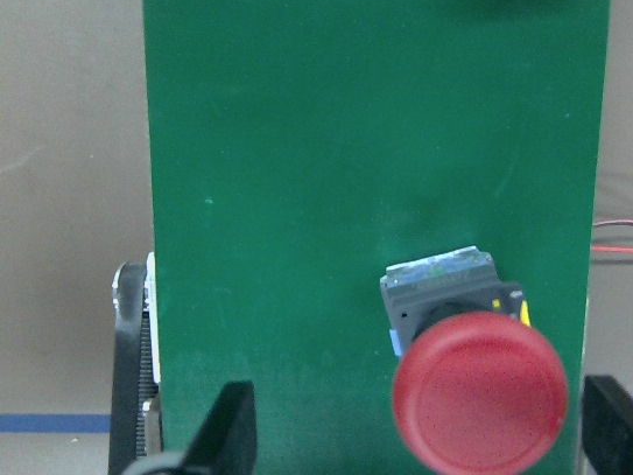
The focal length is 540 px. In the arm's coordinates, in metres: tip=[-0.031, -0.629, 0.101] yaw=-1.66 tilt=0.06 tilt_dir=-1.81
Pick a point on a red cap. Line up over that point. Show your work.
Red cap: at (478, 393)
Spot straight below the gripper: (415, 390)
Error right in the picture ≈ 0.013 m
Error up in the picture ≈ 0.010 m
Picture right, in the arm's axes = (cos(yaw), sin(yaw)) = (cos(-1.66), sin(-1.66)) = (-0.089, -0.996)
Picture up, in the arm's axes = (-sin(yaw), cos(yaw)) = (0.996, -0.089)
Move = error right · picture right + error up · picture up = 0.013 · (-0.089, -0.996) + 0.010 · (0.996, -0.089) = (0.009, -0.014) m
Goal = tip + move = (-0.031, -0.629) + (0.009, -0.014) = (-0.022, -0.643) m
Length of the move = √(0.009² + (-0.014)²) = 0.017 m
Lined up already (within 0.02 m)? 0.017 < 0.02, so yes
